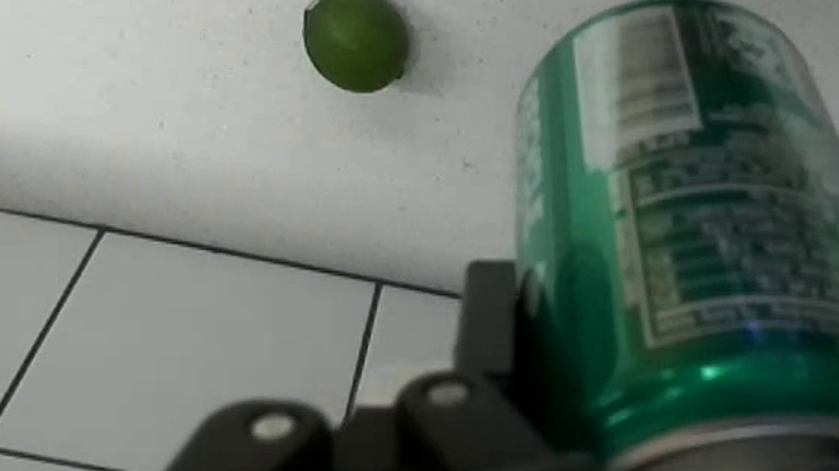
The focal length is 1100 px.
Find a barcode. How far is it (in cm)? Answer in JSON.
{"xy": [632, 64], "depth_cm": 17.3}
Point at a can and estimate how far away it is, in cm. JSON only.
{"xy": [732, 364], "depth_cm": 12.4}
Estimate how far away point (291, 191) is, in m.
0.77
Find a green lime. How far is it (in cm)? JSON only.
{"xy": [355, 26], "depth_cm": 63.9}
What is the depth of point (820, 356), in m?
0.12
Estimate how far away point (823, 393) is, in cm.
12.2
